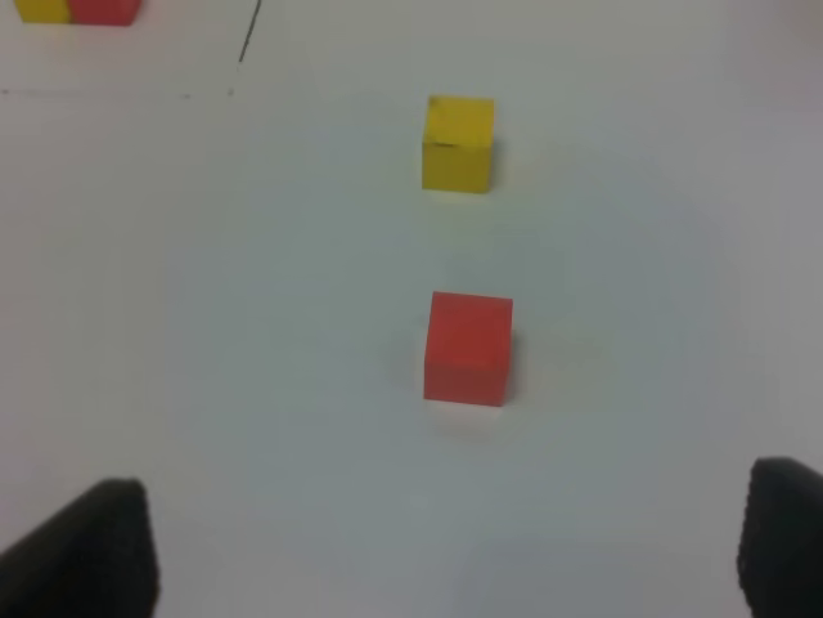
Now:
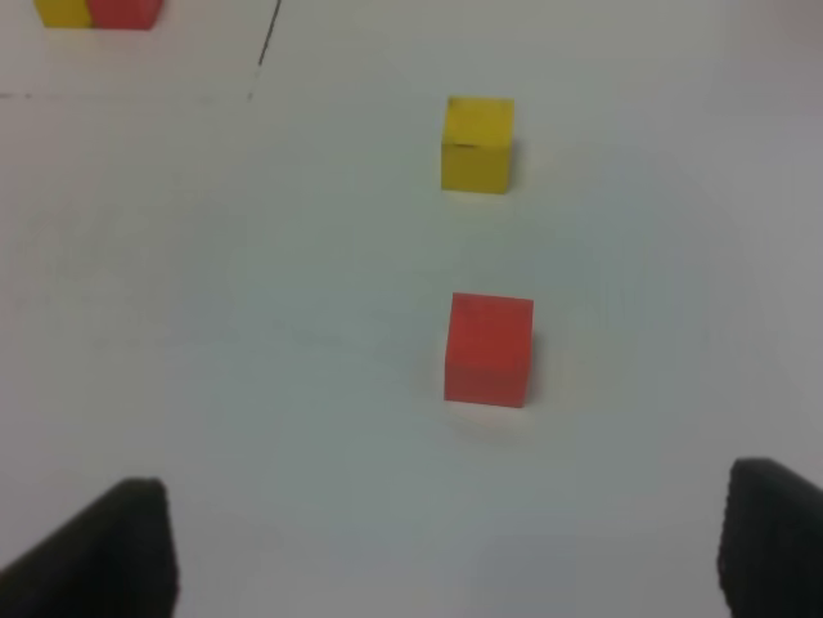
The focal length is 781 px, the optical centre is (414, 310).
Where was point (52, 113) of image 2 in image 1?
[29, 110]
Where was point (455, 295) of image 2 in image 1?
[435, 294]
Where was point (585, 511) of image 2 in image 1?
[564, 510]
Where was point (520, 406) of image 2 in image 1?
[500, 404]
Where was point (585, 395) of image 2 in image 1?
[564, 394]
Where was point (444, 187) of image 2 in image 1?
[424, 186]
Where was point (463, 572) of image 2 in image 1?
[442, 571]
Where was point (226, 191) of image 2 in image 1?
[206, 188]
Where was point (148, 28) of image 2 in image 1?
[128, 25]
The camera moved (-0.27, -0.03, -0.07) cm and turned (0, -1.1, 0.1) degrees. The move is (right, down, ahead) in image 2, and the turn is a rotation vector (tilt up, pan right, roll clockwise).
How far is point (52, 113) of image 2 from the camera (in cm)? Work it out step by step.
Match in image 1: (29, 110)
Lens distortion: small
Corrected for the turn = (29, 110) rotated by (0, 1.1, -0.1) degrees = (47, 112)
Disparity in x = 47 - 52 = -5 px, too small to triangulate
Depth ≈ 53.3 cm
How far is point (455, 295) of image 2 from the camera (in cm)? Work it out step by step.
Match in image 1: (435, 294)
Lens distortion: small
Corrected for the turn = (435, 294) rotated by (0, 1.1, -0.1) degrees = (450, 294)
Disparity in x = 450 - 455 = -5 px, too small to triangulate
Depth ≈ 38.8 cm
